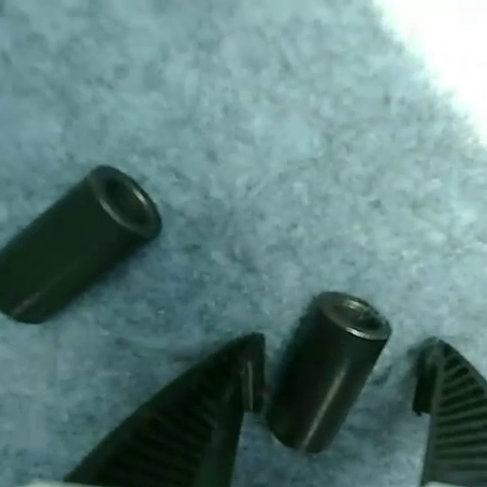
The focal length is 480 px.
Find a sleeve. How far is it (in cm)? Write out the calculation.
Position in the image: (329, 371)
Edge pixels: (284, 443), (361, 299)
Size in the image = √((361 − 284)² + (443 − 299)²) = 163 px
Physical size ≈ 3.7 cm
Depth = focal length × physical size / size in the image = 480 × 3.7 / 163 = 10.9 cm
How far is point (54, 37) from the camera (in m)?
0.09
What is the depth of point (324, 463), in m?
0.13
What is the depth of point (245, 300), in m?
0.11
